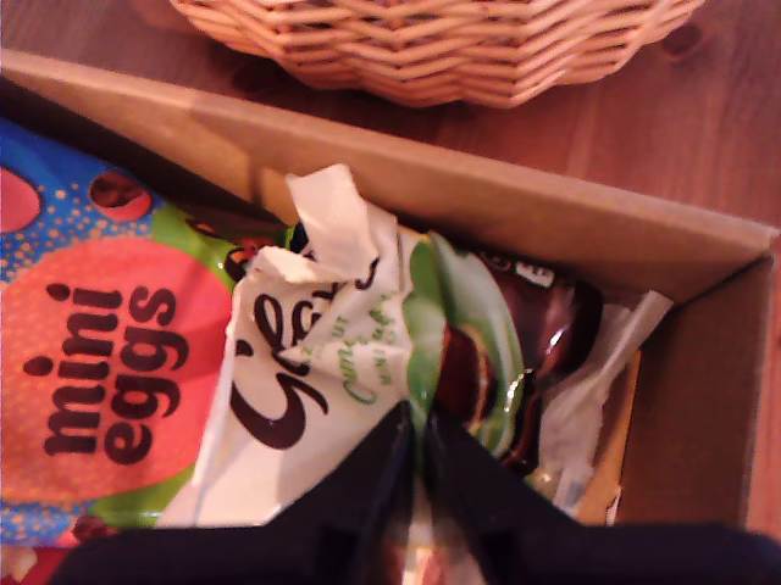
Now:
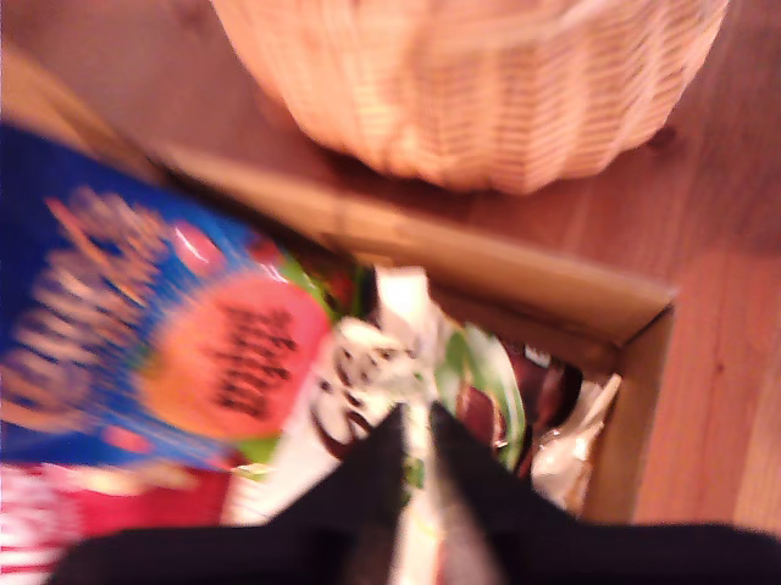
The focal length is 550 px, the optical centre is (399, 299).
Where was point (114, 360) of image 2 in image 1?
out of view
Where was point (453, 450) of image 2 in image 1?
on the gripper
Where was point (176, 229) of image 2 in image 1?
out of view
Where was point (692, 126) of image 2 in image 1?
[721, 21]
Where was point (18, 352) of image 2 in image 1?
out of view
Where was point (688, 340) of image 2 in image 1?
hidden
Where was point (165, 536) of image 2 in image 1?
on the gripper
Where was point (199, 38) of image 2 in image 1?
out of view
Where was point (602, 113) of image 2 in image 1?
out of view
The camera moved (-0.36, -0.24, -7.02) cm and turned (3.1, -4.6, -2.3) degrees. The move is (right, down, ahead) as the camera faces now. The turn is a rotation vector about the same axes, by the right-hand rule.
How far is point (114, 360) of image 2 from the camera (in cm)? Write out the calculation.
Match in image 1: out of view, so can't triangulate
Estimated depth ~ 17.5 cm
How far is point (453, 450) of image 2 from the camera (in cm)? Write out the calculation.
Match in image 1: it moves with the camera, so can't triangulate
Estimated depth ~ 10.7 cm
